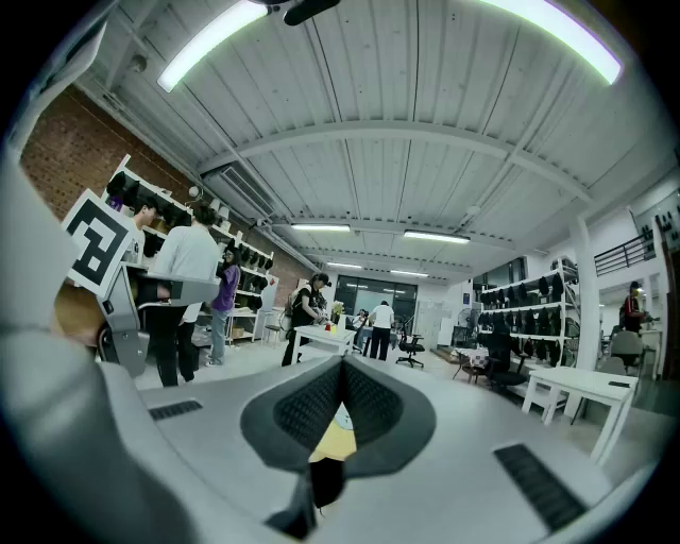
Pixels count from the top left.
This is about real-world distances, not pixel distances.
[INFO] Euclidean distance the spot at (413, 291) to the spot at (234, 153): 569 cm
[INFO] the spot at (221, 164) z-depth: 178 cm
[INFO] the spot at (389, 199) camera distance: 248 cm
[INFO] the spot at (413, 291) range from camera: 519 cm
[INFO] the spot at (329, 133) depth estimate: 134 cm
